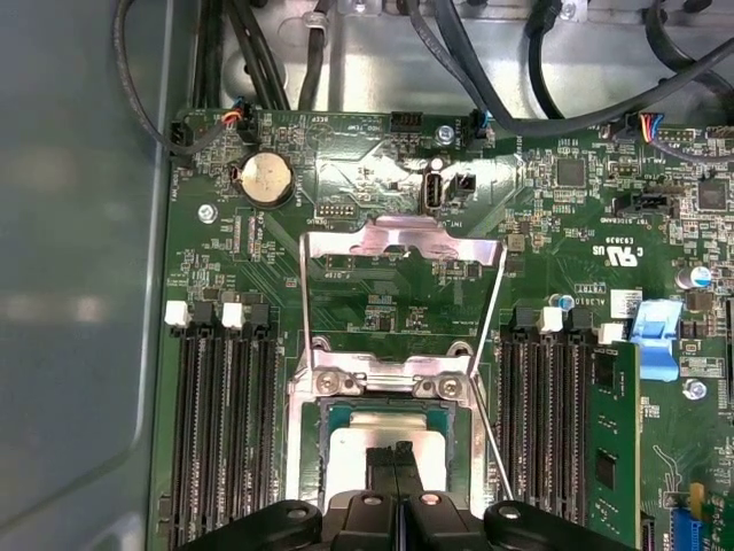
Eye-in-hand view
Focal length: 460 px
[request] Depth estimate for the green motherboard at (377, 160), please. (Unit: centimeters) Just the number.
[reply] 18.4
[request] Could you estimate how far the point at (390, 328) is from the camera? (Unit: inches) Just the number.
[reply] 7.0
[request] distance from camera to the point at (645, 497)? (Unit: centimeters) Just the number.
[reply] 17.4
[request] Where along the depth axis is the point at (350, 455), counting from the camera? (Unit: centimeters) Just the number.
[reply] 16.6
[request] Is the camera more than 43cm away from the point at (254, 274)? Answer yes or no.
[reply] no
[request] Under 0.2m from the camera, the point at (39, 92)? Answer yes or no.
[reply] yes
